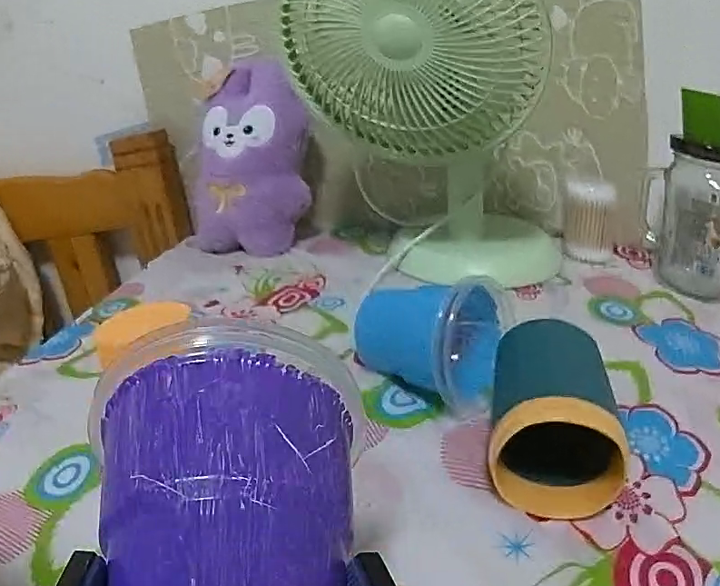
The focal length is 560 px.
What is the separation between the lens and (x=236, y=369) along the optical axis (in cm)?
11.9

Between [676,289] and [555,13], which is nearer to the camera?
[676,289]

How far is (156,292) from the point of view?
1.734 ft

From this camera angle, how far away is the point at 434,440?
294 mm

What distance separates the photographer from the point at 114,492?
0.105 m

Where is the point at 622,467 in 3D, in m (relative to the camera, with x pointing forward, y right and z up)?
(0.223, 0.121, -0.069)

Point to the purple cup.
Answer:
(226, 530)

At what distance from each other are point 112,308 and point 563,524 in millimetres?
437

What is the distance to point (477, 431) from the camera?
0.986 ft

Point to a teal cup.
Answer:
(557, 425)

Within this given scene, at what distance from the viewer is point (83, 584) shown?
0.277 feet

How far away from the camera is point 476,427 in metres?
0.304

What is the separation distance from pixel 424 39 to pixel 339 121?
0.373 feet

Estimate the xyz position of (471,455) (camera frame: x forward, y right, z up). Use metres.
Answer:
(0.281, 0.061, -0.081)

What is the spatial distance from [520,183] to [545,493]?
1.413 ft

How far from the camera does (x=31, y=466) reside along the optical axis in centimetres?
28.5

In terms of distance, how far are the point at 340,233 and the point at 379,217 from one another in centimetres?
5.3

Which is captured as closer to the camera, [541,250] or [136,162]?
[541,250]

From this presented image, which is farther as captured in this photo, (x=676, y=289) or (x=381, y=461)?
(x=676, y=289)

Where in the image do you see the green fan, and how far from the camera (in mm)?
[417, 44], 376 mm
